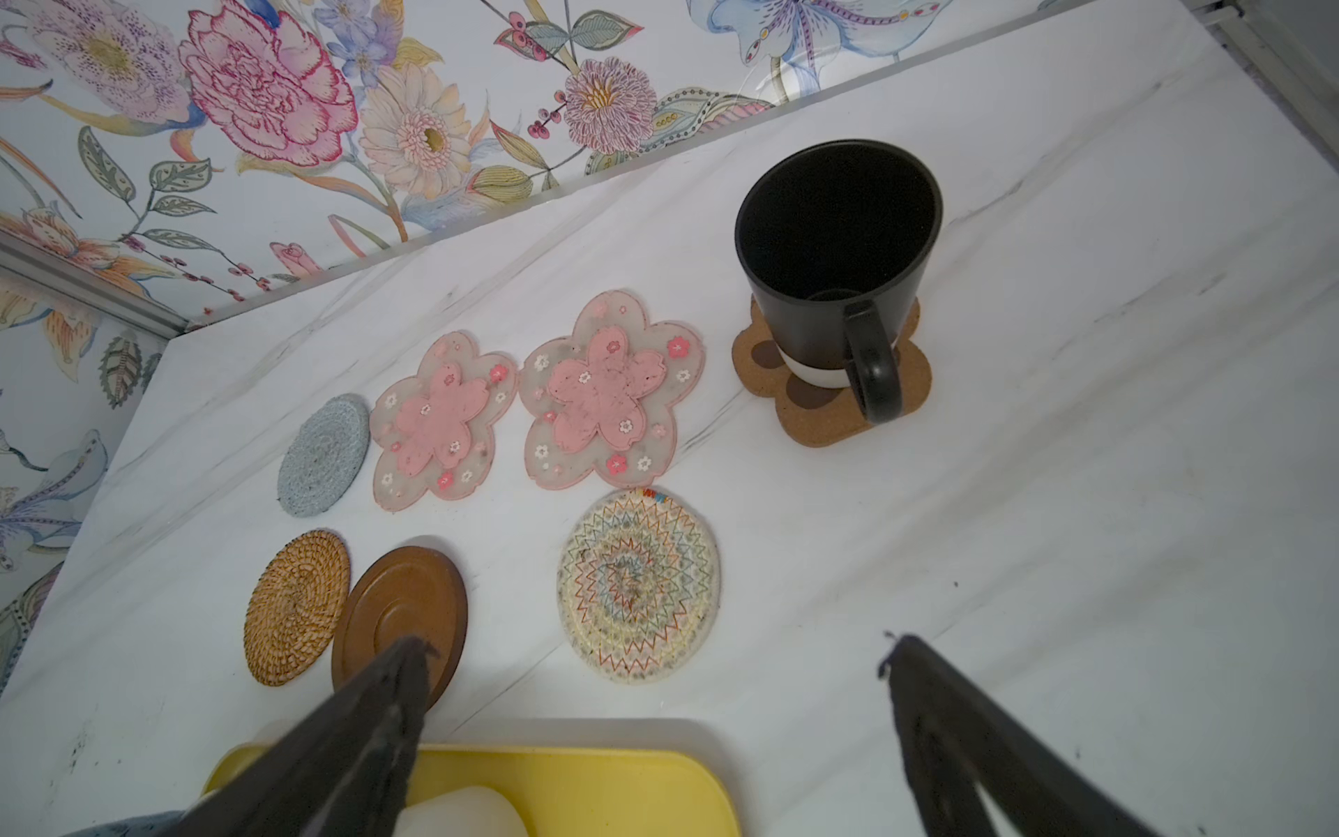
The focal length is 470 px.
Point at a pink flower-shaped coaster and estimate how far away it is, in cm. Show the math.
Position in the image: (607, 379)
Endpoints: (573, 483), (635, 299)
Apparent span = √((635 − 573)² + (483 − 299)²) = 194 px
Real span ≈ 14.1 cm
Depth = focal length × real span / apparent span = 470 × 14.1 / 194 = 34.2 cm
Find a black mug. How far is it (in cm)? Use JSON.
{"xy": [839, 219], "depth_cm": 25.6}
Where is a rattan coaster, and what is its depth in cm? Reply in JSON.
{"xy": [300, 594], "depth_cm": 37.9}
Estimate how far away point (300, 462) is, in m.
0.44
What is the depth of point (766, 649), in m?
0.25
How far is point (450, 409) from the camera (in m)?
0.40
